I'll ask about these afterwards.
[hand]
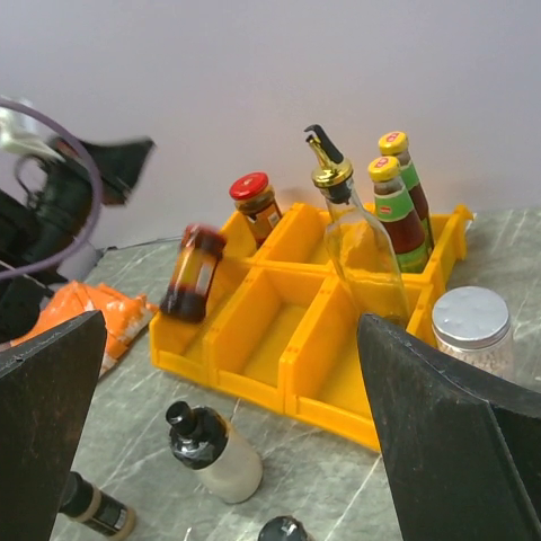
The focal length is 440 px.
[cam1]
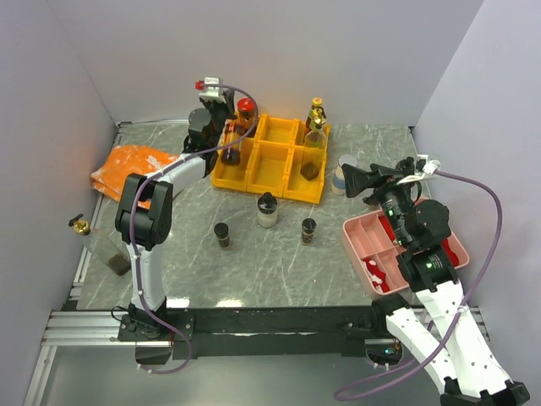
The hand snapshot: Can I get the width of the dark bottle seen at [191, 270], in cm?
The real-world width of the dark bottle seen at [191, 270] is close to 5.6 centimetres.
